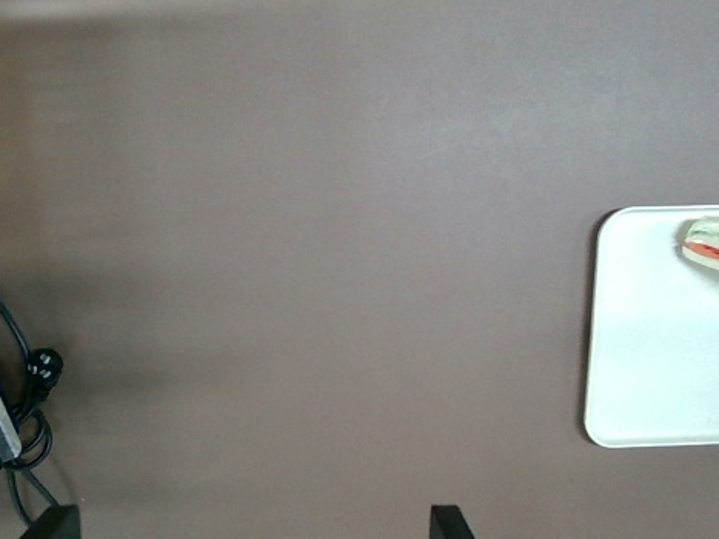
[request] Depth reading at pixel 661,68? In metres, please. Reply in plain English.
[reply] 0.588 metres.
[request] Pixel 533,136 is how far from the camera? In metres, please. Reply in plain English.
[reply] Pixel 533,136 sits about 0.589 metres away.
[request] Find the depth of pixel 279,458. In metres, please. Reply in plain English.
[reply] Approximately 0.620 metres.
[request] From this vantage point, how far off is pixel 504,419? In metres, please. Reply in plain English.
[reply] Somewhere near 0.635 metres.
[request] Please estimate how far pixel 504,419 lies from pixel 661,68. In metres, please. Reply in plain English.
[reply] They're about 0.373 metres apart.
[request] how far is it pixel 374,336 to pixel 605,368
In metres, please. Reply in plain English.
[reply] They're about 0.242 metres apart.
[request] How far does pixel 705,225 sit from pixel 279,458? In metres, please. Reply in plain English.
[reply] I'd say 0.476 metres.
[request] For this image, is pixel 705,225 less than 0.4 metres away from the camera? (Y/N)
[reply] N
